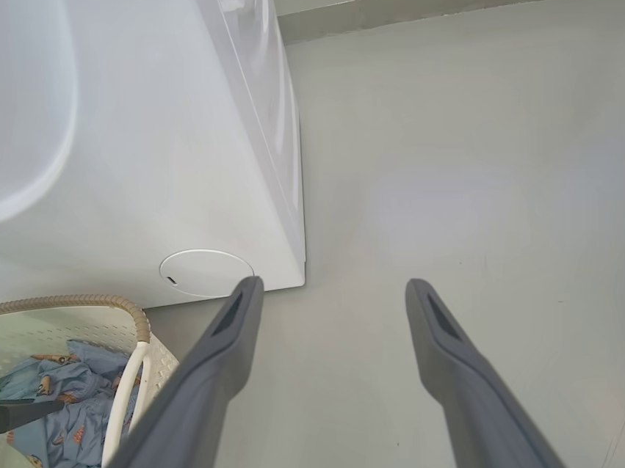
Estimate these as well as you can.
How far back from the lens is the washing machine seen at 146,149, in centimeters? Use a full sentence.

The range from the camera to the washing machine seen at 146,149 is 28.4 cm.

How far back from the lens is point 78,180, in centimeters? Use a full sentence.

The range from the camera to point 78,180 is 30.3 cm.

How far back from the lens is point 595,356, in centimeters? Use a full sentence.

The range from the camera to point 595,356 is 36.8 cm.

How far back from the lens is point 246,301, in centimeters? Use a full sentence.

The range from the camera to point 246,301 is 8.8 cm.

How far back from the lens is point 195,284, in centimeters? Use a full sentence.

The range from the camera to point 195,284 is 45.8 cm.

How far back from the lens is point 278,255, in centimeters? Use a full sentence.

The range from the camera to point 278,255 is 41.8 cm.

